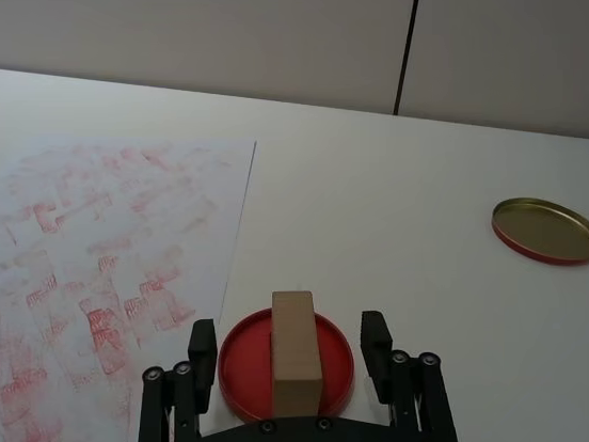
the spot at pixel (352,278) to the stamp located at (293,350) depth separation (centimeters)	10.0
the spot at pixel (433,202) range from camera (centimeters)	31.6
camera range to the spot at pixel (155,43) (centimeters)	45.9
